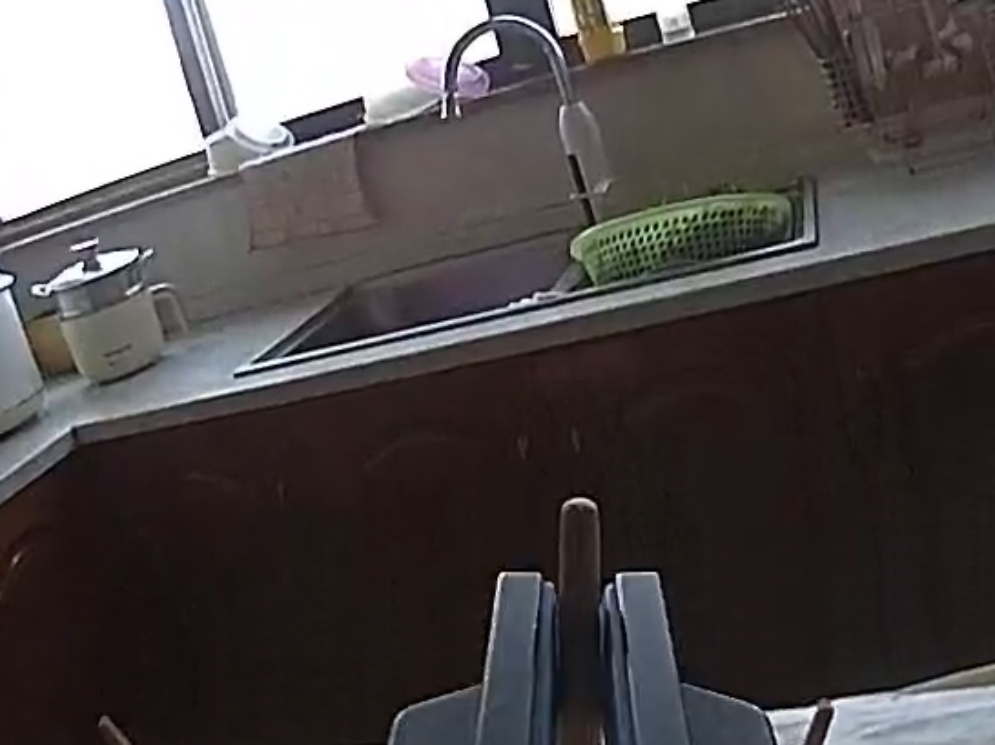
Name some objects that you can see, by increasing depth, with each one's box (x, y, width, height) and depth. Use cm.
- green plastic basket: [570, 191, 228, 97], 136.8 cm
- metal sink: [241, 180, 575, 193], 166.0 cm
- metal faucet: [439, 13, 175, 211], 167.3 cm
- white electric pot: [35, 240, 149, 143], 172.0 cm

